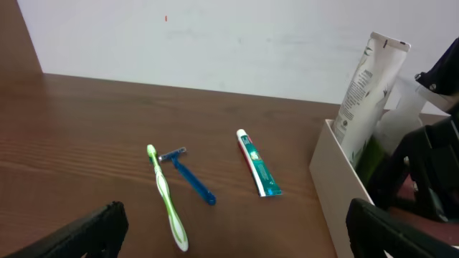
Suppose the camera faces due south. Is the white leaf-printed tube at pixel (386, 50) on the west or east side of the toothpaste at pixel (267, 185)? west
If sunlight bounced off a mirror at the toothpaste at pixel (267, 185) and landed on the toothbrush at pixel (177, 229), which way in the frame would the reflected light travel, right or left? left
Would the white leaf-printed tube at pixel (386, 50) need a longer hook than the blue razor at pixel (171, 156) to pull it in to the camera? no
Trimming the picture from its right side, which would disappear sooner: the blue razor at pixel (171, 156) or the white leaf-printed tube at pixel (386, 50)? the white leaf-printed tube
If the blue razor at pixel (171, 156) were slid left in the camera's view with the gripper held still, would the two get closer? no
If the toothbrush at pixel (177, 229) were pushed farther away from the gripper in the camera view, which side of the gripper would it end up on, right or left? left
